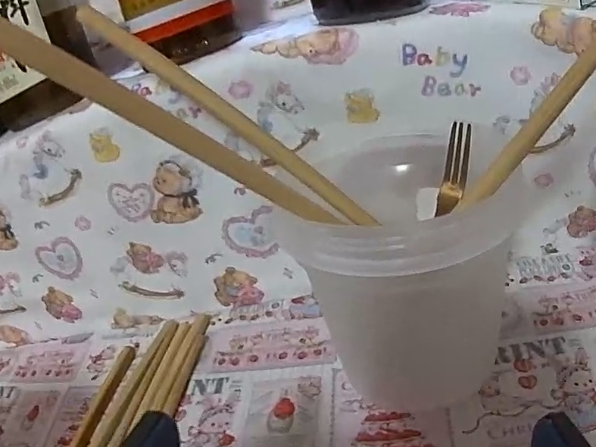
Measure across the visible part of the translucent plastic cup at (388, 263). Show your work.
Physical size ~ 12.3 cm
Opposite edges: (362, 395), (415, 134)
Size in the image = sqrt((415 - 362)**2 + (395 - 134)**2) = 266 px
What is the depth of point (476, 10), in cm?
18.2
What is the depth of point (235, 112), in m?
0.16
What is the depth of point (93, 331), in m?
0.29
